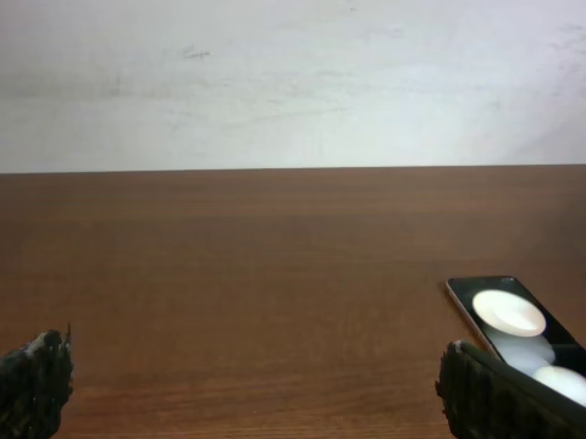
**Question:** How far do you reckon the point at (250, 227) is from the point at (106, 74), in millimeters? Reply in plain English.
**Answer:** Around 300 millimeters.

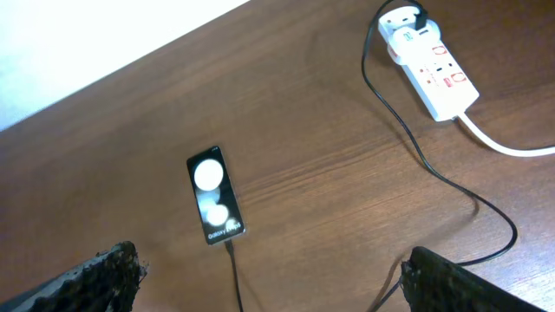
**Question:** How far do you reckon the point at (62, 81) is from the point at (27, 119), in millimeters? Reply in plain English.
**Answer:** Around 165 millimeters.

